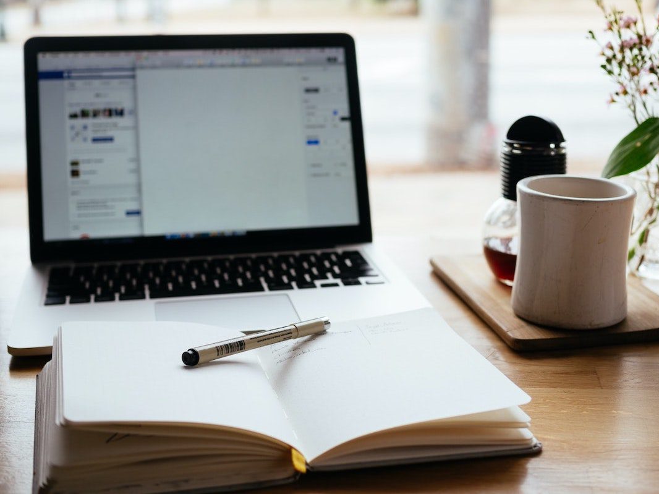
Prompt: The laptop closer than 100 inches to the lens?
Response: yes

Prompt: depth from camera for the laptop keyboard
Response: 38.4 inches

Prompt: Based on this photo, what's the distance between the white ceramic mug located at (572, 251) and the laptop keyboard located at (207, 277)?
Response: 12.3 inches

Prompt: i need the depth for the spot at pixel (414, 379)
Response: 30.0 inches

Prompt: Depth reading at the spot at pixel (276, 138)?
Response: 41.3 inches

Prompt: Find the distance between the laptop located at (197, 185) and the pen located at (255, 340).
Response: 10.8 inches

